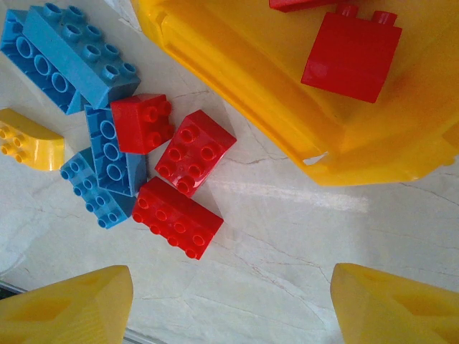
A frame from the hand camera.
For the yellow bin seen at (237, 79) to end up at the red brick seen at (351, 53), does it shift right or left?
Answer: Right
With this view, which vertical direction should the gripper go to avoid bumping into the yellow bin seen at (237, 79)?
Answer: Down
